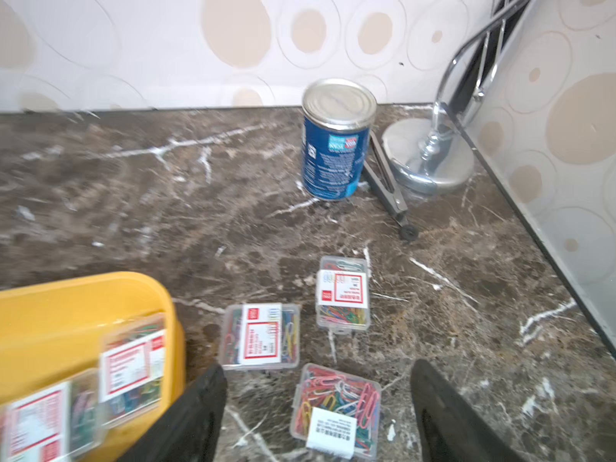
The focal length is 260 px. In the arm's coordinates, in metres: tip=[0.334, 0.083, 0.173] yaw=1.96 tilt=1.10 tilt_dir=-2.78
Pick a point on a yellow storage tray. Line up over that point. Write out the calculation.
Yellow storage tray: at (27, 334)
Where the gripper would land: (310, 409)
Error right in the picture: about -0.253 m
Error up in the picture: about 0.049 m
Picture right, in the arm's axes = (cos(yaw), sin(yaw)) = (cos(1.96), sin(1.96)) = (-0.379, 0.925)
Picture up, in the arm's axes = (-sin(yaw), cos(yaw)) = (-0.925, -0.379)
Move = error right * picture right + error up * picture up = -0.253 * (-0.379, 0.925) + 0.049 * (-0.925, -0.379) = (0.051, -0.253) m
Goal = tip + move = (0.334, 0.083) + (0.051, -0.253) = (0.385, -0.170) m
Length of the move = sqrt(0.051^2 + (-0.253)^2) = 0.258 m
Lined up before the move (within 0.02 m)? 0.258 >= 0.02, so no
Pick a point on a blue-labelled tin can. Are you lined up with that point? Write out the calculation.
Blue-labelled tin can: at (338, 104)
Where the gripper would land: (310, 409)
Error right in the picture: about 0.021 m
Error up in the picture: about 0.255 m
Picture right, in the arm's axes = (cos(yaw), sin(yaw)) = (cos(1.96), sin(1.96)) = (-0.379, 0.925)
Picture up, in the arm's axes = (-sin(yaw), cos(yaw)) = (-0.925, -0.379)
Move = error right * picture right + error up * picture up = 0.021 * (-0.379, 0.925) + 0.255 * (-0.925, -0.379) = (-0.244, -0.077) m
Goal = tip + move = (0.334, 0.083) + (-0.244, -0.077) = (0.090, 0.006) m
Length of the move = sqrt((-0.244)^2 + (-0.077)^2) = 0.256 m
Lined up (within 0.02 m)? 0.256 >= 0.02, so no
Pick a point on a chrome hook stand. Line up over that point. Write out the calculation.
Chrome hook stand: at (417, 140)
Where the gripper would land: (310, 409)
Error right in the picture: about 0.160 m
Error up in the picture: about 0.332 m
Picture right, in the arm's axes = (cos(yaw), sin(yaw)) = (cos(1.96), sin(1.96)) = (-0.379, 0.925)
Picture up, in the arm's axes = (-sin(yaw), cos(yaw)) = (-0.925, -0.379)
Move = error right * picture right + error up * picture up = 0.160 * (-0.379, 0.925) + 0.332 * (-0.925, -0.379) = (-0.368, 0.022) m
Goal = tip + move = (0.334, 0.083) + (-0.368, 0.022) = (-0.034, 0.105) m
Length of the move = sqrt((-0.368)^2 + 0.022^2) = 0.369 m
Lined up before the move (within 0.02 m)? 0.369 >= 0.02, so no
